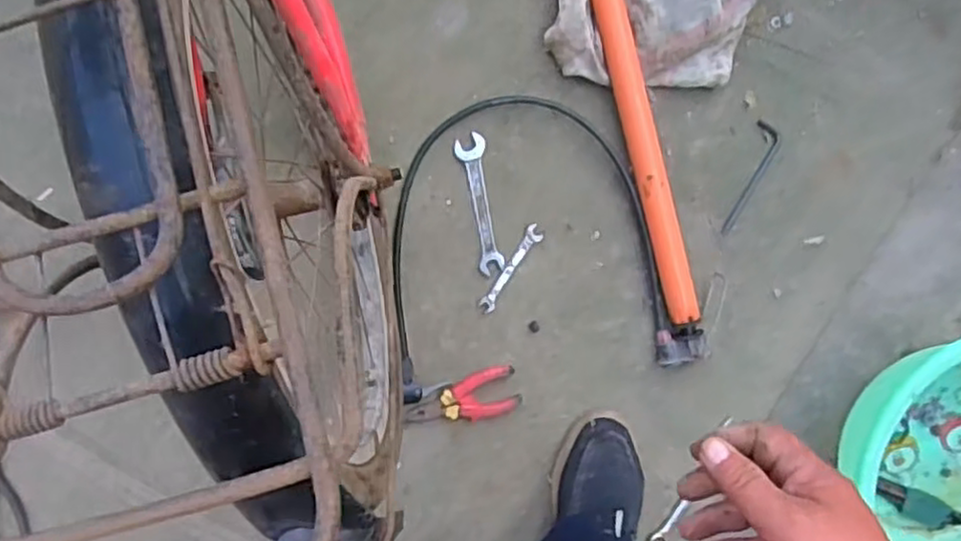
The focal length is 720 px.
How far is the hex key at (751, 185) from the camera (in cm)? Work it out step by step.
Edges: (764, 120), (725, 235)
Actual size parallel to the image plane ~ 14.2 cm
Size in the image = sqrt((764 - 725)**2 + (235 - 120)**2) = 121 px
Depth = focal length * actual size / size in the image = 720 * 14.2 / 121 = 84.5 cm
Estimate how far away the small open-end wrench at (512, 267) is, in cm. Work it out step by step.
Edges: (537, 227), (483, 313)
Actual size parallel to the image plane ~ 11.6 cm
Size in the image = sqrt((537 - 483)**2 + (313 - 227)**2) = 102 px
Depth = focal length * actual size / size in the image = 720 * 11.6 / 102 = 81.9 cm
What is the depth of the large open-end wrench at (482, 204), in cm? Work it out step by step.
Edges: (470, 133), (492, 271)
Actual size parallel to the image plane ~ 15.7 cm
Size in the image = sqrt((492 - 470)**2 + (271 - 133)**2) = 140 px
Depth = focal length * actual size / size in the image = 720 * 15.7 / 140 = 80.7 cm
